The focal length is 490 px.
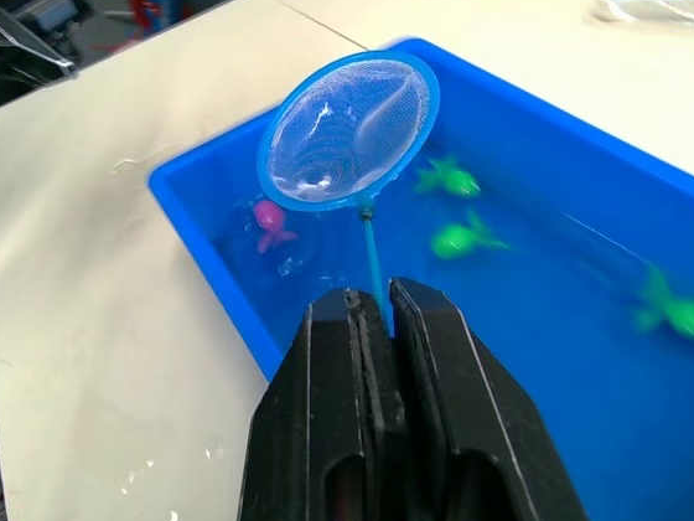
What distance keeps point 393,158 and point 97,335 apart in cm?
24.8

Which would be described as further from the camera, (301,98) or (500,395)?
(301,98)

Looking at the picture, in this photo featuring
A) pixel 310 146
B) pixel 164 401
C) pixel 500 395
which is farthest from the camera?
pixel 164 401

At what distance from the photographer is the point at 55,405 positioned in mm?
290

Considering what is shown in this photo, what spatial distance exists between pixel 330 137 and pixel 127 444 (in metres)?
0.202

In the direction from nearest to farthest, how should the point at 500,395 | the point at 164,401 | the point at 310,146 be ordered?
1. the point at 500,395
2. the point at 310,146
3. the point at 164,401

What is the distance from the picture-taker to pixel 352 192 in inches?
6.88

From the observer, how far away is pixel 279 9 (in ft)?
2.004

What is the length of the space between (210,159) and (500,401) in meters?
0.254

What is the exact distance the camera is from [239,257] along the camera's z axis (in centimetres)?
29.8

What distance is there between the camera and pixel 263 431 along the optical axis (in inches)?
2.39

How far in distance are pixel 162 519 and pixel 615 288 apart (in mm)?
256

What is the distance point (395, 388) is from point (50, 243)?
16.43 inches

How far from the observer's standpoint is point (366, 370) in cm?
6.6

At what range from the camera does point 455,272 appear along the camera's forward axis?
0.272 metres

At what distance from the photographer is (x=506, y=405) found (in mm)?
61

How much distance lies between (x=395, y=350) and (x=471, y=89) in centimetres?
24.9

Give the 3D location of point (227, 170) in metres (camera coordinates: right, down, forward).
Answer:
(-0.071, -0.054, 0.290)

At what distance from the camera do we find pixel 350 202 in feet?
0.579

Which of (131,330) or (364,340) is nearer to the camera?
(364,340)

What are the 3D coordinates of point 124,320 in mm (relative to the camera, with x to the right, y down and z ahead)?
(-149, 40, 321)

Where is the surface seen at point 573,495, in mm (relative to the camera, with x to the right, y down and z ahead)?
(26, 27, 55)

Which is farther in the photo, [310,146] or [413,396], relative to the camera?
[310,146]
